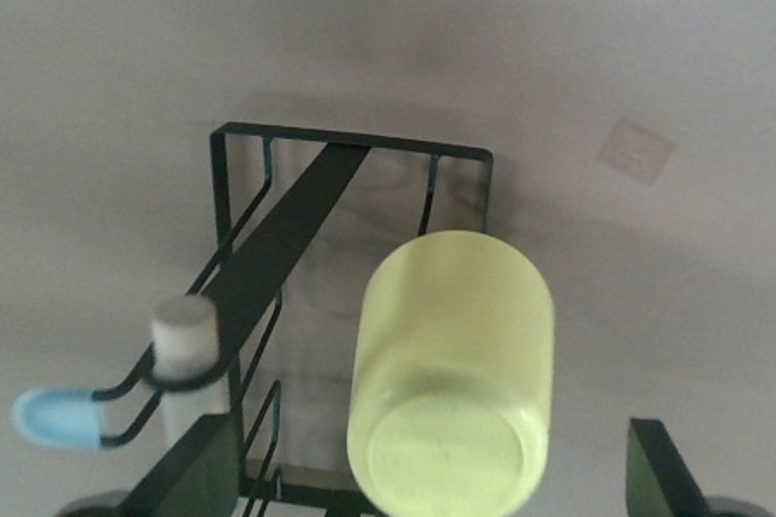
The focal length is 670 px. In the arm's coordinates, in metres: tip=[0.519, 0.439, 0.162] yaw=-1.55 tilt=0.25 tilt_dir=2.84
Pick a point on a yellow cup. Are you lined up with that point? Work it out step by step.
Yellow cup: at (455, 385)
Going straight down, the gripper lands at: (449, 380)
Error right in the image: about 0.001 m
Error up in the image: about -0.001 m
Image right, in the arm's axes = (cos(yaw), sin(yaw)) = (cos(-1.55), sin(-1.55)) = (0.021, -1.000)
Image up, in the arm's axes = (-sin(yaw), cos(yaw)) = (1.000, 0.021)
Move = error right * image right + error up * image up = 0.001 * (0.021, -1.000) + (-0.001) * (1.000, 0.021) = (-0.001, -0.001) m
New position = tip + move = (0.519, 0.439) + (-0.001, -0.001) = (0.518, 0.438) m
Distance to move = sqrt((-0.001)^2 + (-0.001)^2) = 0.001 m
Lined up (within 0.02 m)? 0.001 < 0.02, so yes
